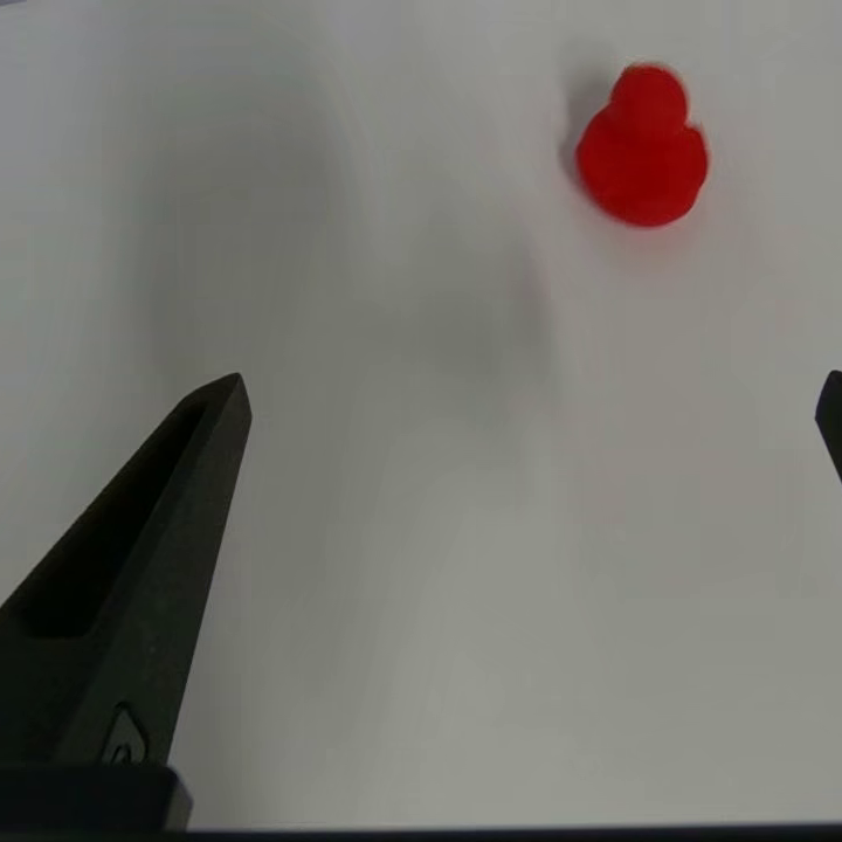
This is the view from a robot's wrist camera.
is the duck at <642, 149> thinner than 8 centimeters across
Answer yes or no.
yes
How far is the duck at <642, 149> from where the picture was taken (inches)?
10.1 inches
